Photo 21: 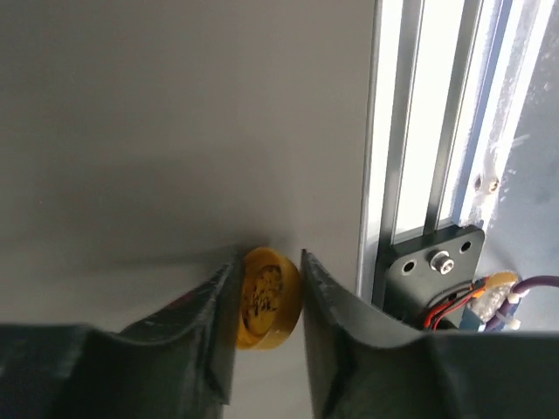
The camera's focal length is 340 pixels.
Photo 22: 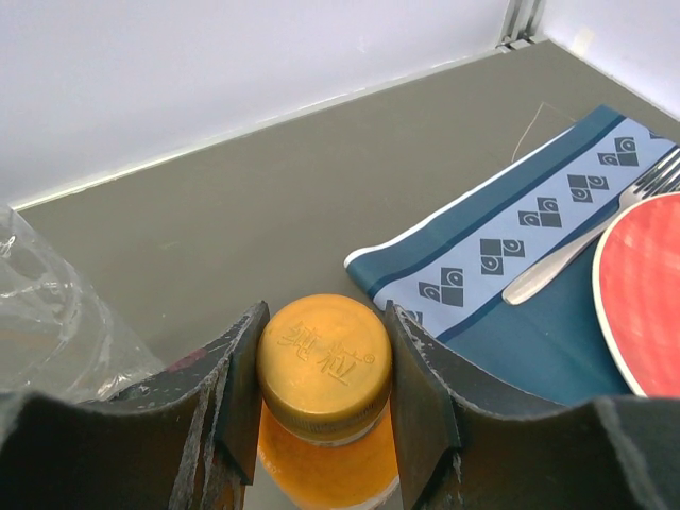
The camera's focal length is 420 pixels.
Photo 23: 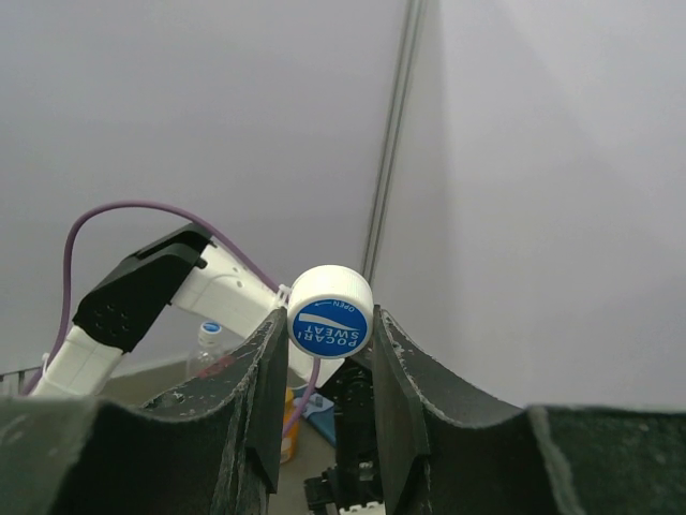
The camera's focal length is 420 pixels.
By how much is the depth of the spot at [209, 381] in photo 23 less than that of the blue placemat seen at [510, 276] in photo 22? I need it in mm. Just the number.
196

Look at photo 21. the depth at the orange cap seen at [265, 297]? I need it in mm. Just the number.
134

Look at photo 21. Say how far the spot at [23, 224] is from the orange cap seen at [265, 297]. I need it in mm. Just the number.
88

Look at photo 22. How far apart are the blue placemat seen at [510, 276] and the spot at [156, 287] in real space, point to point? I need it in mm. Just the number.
241

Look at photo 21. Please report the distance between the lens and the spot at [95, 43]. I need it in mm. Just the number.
99

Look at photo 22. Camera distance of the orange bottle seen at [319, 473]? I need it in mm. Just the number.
116

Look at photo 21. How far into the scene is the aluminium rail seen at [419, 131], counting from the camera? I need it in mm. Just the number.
156

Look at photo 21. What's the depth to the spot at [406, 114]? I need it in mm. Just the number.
149

